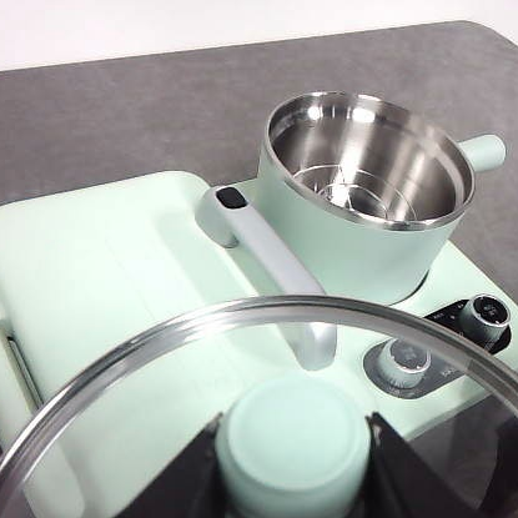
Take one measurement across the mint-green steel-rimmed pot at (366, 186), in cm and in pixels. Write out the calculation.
Physical size ≈ 14.3 cm
Opposite edges: (259, 166), (454, 228)
Apparent size = √((454 - 259)² + (228 - 166)²) = 205 px
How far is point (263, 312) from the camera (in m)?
0.189
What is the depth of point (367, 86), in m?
0.773
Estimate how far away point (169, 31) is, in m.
0.711
